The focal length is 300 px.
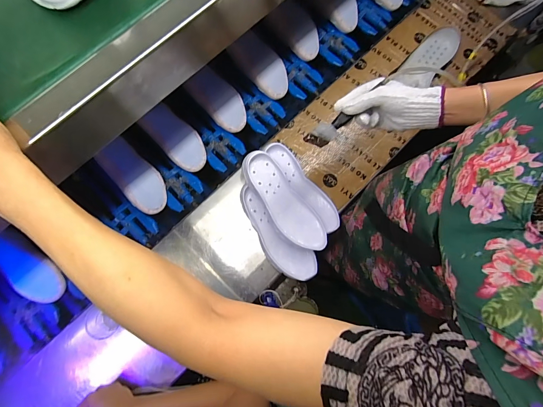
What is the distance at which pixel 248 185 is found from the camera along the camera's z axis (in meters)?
0.628

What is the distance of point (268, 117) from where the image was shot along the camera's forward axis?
2.476 ft

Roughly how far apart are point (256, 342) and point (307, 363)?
0.041 metres

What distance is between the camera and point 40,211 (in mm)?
256

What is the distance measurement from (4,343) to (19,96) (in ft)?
2.294

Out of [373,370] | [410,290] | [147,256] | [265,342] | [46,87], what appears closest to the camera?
[373,370]

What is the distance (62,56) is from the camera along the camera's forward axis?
325 millimetres

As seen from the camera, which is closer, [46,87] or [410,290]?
[46,87]

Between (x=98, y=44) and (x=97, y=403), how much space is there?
0.580 metres

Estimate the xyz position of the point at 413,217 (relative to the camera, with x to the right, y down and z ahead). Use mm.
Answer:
(201, 20, 427)

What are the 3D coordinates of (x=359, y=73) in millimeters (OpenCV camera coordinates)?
(218, -324, 748)

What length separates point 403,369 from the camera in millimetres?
176

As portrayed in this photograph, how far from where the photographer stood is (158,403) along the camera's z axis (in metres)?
0.547

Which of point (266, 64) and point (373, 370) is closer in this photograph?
point (373, 370)

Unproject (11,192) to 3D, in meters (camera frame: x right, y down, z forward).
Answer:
(-0.222, -0.010, 0.258)

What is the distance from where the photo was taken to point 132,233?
26.85 inches

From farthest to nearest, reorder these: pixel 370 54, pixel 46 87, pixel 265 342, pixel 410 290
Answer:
pixel 370 54 > pixel 410 290 > pixel 46 87 > pixel 265 342

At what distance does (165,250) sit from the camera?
64.2 cm

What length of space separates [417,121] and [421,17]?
1.620 ft

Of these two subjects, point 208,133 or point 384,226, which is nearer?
point 384,226

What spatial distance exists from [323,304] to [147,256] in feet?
1.660

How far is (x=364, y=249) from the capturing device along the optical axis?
0.579m

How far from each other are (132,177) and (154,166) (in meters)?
0.057
